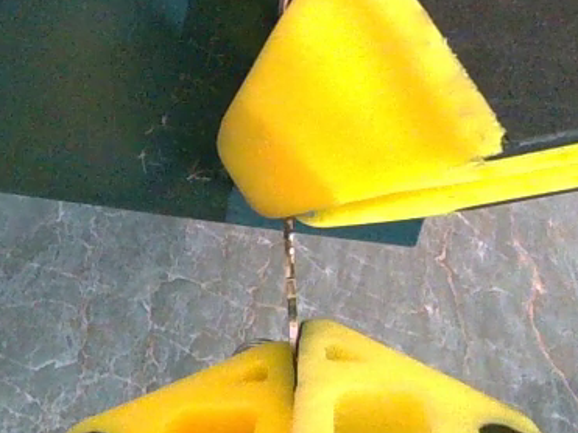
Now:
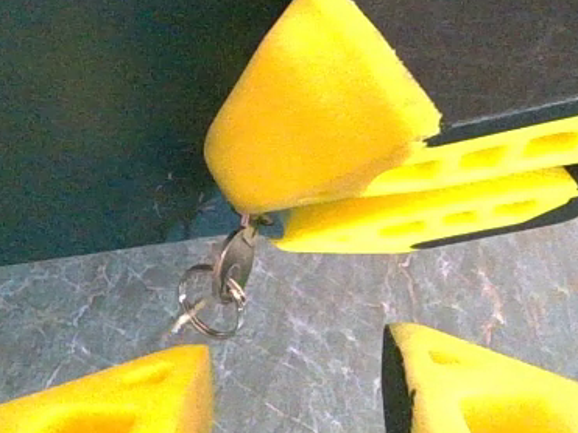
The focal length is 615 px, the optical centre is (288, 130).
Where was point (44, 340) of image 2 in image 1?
out of view
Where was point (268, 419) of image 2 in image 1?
out of view
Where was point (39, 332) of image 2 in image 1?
out of view
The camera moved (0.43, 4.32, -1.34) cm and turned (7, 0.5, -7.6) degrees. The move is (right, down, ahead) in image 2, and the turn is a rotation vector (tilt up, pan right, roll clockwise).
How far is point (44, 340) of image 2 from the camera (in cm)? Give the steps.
Match in image 1: out of view, so can't triangulate
Estimated depth ≈ 17.3 cm
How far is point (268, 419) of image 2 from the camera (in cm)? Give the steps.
Match in image 1: out of view, so can't triangulate
Estimated depth ≈ 20.8 cm
